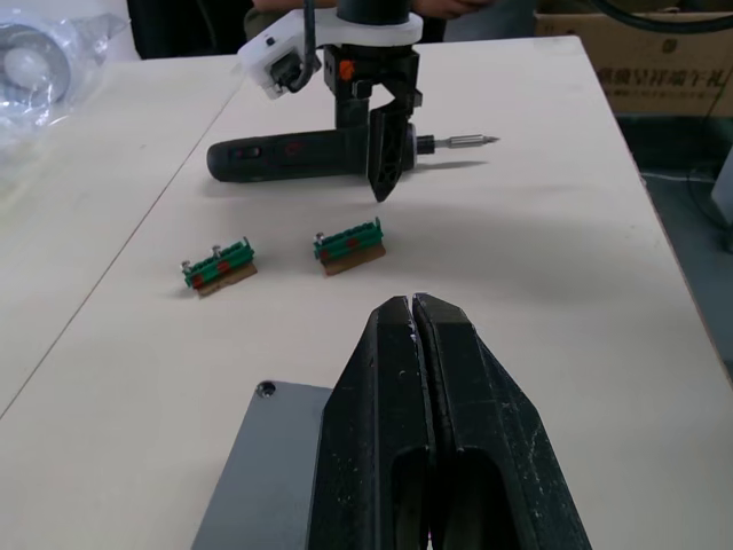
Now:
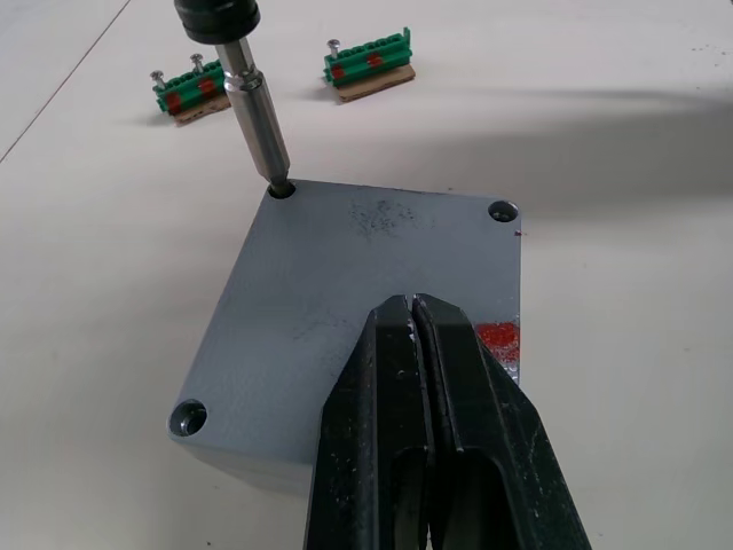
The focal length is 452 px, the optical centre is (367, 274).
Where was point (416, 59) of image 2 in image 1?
[385, 239]
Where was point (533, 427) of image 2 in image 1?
on the gripper
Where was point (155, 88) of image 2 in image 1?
[183, 272]
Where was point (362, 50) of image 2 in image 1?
[342, 237]
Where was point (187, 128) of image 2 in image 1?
[207, 299]
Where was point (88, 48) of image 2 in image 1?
[135, 228]
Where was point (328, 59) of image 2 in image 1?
[315, 244]
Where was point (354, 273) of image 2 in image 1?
[309, 460]
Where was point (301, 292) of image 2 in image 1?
[273, 476]
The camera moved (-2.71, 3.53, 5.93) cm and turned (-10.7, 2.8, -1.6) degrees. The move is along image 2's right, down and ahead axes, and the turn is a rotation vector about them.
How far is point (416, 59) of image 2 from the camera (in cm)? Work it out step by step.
Same point in image 1: (385, 239)
Lens distortion: small
Without the rotation = (385, 239) rotated by (10.7, -2.8, 1.6) degrees = (365, 152)
Parallax in y = 152 - 59 = 93 px
Pixels from centre = 152 - 274 = -122 px
Depth = (focal length * move down - pixels from centre * move ahead) / parallax = (452 * 3.53 - (-122) * 5.93) / 93 = (1595.56 - (-723.46)) / 93 = 2319.02 / 93 = 24.9 cm
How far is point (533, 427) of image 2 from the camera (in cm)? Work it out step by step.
Same point in image 1: it moves with the camera, so can't triangulate
Depth by eye ~ 6.3 cm
